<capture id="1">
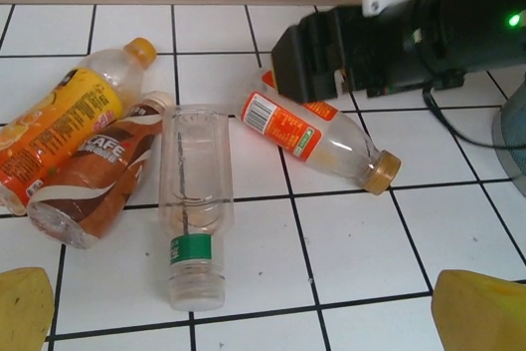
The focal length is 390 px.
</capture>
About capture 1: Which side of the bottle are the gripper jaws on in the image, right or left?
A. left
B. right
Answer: B. right
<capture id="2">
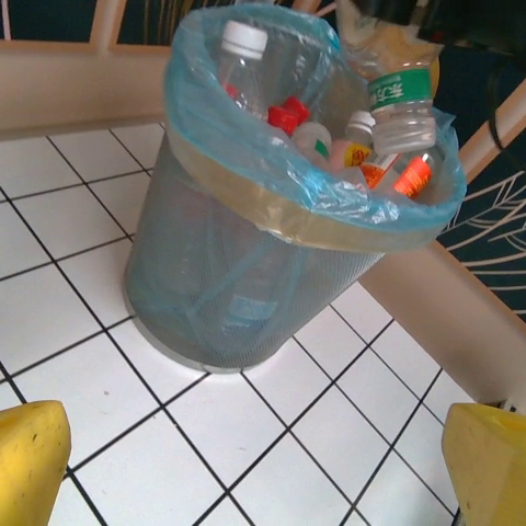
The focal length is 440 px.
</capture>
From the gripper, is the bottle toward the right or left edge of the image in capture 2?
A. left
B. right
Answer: B. right
